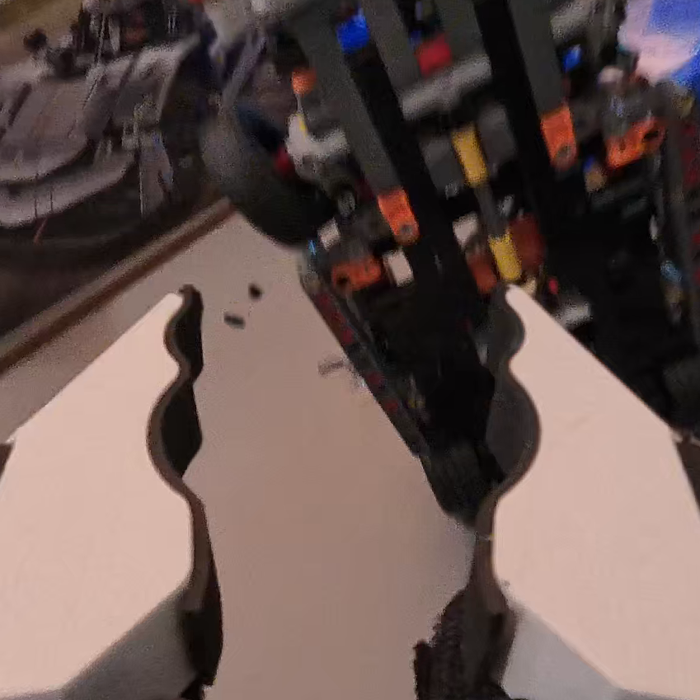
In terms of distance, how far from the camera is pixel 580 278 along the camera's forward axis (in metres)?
0.218

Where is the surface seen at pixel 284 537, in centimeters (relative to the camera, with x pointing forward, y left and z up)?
(33.4, 3.3, -9.5)

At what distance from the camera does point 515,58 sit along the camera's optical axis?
0.554 feet

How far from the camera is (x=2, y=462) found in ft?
0.284

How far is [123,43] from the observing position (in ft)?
1.614

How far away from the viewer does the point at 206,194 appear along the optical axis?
594 mm

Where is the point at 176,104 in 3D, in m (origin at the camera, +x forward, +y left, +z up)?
(0.539, 0.142, 0.199)

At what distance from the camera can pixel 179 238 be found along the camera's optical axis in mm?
574

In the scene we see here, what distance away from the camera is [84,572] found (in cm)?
7.2

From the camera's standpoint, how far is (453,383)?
0.235 meters
